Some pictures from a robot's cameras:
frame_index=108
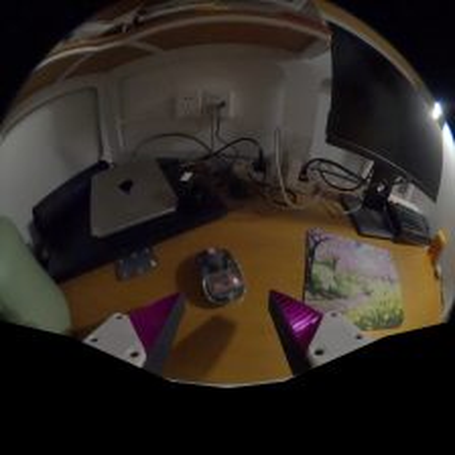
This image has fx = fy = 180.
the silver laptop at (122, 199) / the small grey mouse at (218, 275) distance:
246mm
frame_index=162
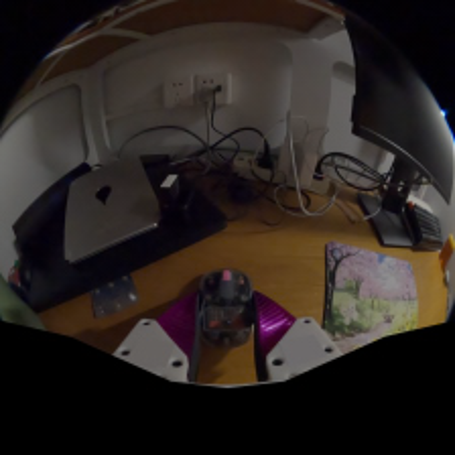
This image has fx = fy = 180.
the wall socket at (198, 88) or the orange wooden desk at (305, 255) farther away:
the wall socket
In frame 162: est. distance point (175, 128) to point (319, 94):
397mm
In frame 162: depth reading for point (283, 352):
70mm
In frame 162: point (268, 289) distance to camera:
214mm
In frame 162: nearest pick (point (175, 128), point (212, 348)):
point (212, 348)
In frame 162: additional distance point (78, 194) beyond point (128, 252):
44mm
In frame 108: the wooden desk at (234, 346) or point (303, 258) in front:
the wooden desk at (234, 346)
